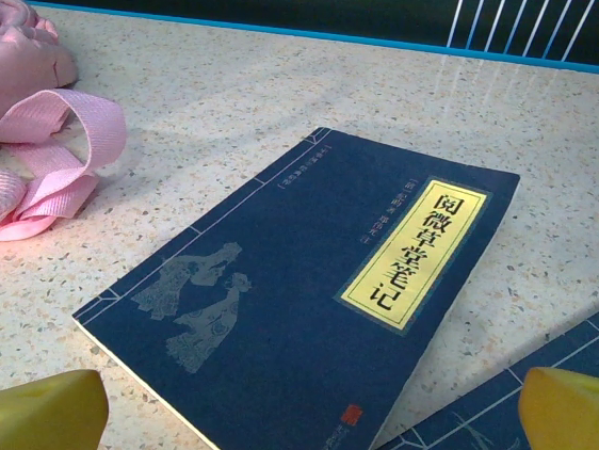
The distance separating the pink bag strap at (60,158) and point (257,336) is roughly 6.8 inches.
The photo places the pink bag strap at (60,158) at a depth of 9.9 inches.
Point (322,444) has a depth from the camera of 5.5 inches.
Point (257,336) sits 6.7 inches from the camera.
From the viewpoint of this photo, point (21,167) is 10.0 inches away.
